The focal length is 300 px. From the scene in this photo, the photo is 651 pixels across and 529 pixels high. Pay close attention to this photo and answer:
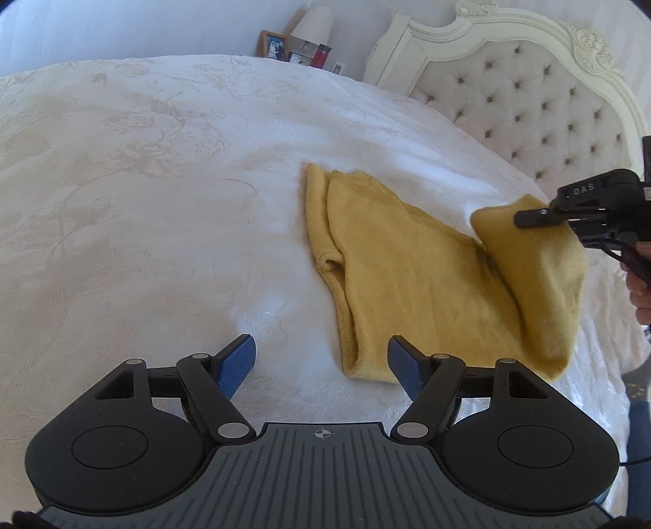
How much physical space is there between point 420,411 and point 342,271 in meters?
0.168

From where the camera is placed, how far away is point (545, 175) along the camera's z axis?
1.076 meters

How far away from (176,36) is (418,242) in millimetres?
1319

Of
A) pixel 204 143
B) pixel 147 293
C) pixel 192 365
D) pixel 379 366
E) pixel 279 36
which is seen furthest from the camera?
pixel 279 36

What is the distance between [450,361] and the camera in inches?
3.79

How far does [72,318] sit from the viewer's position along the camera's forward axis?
0.119m

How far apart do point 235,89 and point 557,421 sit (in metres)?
0.529

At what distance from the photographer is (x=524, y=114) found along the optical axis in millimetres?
1011

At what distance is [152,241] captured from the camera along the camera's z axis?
0.176 m

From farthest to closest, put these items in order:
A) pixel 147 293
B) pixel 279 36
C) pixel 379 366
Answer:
pixel 279 36 → pixel 379 366 → pixel 147 293

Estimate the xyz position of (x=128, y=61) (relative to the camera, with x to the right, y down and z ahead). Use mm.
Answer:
(-314, -341, 325)

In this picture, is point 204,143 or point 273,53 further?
point 273,53

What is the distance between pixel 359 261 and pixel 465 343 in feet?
0.375

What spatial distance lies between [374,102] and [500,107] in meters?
0.747

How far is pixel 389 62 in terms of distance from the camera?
1.215 metres

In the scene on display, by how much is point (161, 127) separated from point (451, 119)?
133.4 centimetres

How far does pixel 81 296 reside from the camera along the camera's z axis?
129 mm

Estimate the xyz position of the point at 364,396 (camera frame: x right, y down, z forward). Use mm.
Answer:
(25, 74, 168)

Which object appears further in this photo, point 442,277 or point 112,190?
point 442,277

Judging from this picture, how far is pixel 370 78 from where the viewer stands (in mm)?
1297

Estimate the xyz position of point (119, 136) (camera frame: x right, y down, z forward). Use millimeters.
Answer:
(-200, -133, 226)

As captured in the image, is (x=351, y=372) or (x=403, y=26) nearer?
(x=351, y=372)

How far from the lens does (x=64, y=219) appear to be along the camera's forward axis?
0.493 feet
